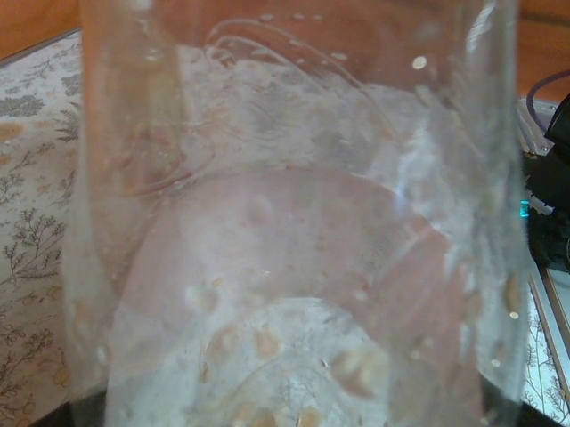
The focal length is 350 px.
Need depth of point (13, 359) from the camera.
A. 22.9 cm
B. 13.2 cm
A

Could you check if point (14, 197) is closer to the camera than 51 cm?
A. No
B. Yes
B

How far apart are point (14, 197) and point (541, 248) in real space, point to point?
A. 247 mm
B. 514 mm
B

